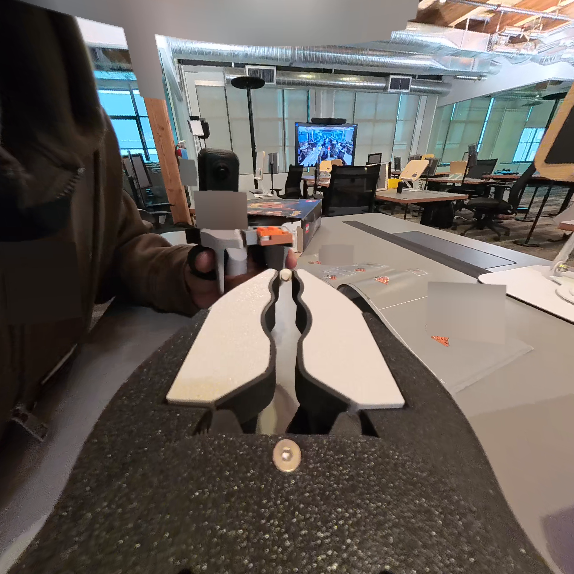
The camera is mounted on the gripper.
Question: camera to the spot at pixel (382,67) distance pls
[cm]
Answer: About 483.0 centimetres.

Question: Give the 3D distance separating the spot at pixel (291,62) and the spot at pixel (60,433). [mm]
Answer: Close to 6121 millimetres.

